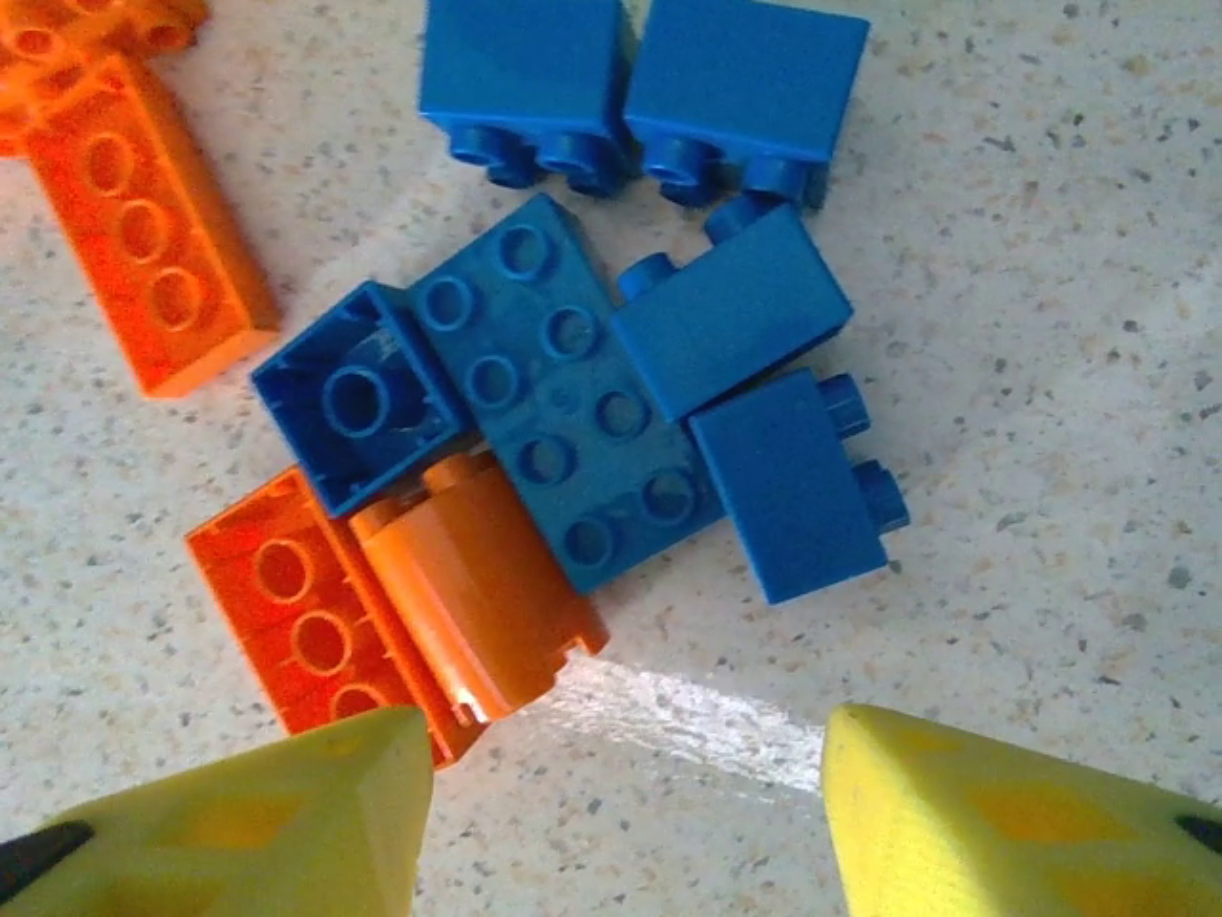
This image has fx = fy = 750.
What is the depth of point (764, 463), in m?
0.11
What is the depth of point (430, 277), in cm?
13.2
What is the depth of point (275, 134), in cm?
15.9
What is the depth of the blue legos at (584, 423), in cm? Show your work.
Real span ~ 6.3 cm
Edges: (478, 239), (658, 553)
Span in pixels = sqrt((658 - 478)**2 + (553 - 239)**2) = 362 px
Depth = focal length * real span / span in pixels = 750 * 6.3 / 362 = 13.1 cm
